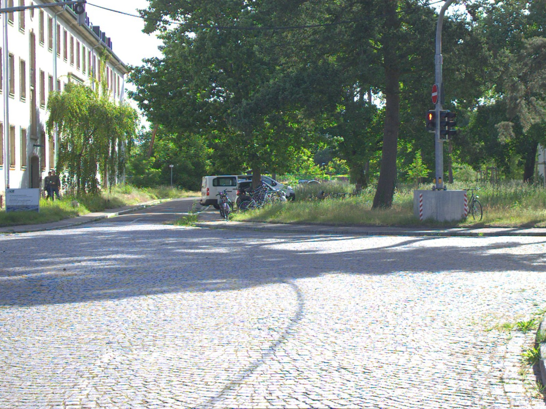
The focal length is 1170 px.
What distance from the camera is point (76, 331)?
11.8m

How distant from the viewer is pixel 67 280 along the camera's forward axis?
1771 cm

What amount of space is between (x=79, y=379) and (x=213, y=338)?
229cm

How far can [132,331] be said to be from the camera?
11.8 m

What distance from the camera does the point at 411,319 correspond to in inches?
508

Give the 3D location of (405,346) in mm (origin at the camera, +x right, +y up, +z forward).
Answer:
(1231, -1310, 10823)

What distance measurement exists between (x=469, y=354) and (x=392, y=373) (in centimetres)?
132

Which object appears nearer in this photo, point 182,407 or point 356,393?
point 182,407

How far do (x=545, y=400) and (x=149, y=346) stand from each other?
3.88m

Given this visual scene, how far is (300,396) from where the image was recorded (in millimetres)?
8279

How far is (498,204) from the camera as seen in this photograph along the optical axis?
138ft

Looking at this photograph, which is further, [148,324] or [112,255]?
[112,255]

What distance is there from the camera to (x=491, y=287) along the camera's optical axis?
651 inches

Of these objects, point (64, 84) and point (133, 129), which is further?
point (64, 84)

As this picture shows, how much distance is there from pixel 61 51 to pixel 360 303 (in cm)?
5690

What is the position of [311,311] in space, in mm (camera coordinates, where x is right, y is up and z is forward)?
(439, -1218, 13457)

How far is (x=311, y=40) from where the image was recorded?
41.1 m

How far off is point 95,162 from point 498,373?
57.1m

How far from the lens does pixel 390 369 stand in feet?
31.3

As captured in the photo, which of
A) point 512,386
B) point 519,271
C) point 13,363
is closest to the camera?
point 512,386

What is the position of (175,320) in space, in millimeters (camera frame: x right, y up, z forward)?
(-1046, -1239, 12597)

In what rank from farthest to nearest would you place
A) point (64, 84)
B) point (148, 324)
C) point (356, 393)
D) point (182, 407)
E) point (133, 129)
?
point (64, 84) → point (133, 129) → point (148, 324) → point (356, 393) → point (182, 407)

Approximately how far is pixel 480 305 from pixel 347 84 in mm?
24566
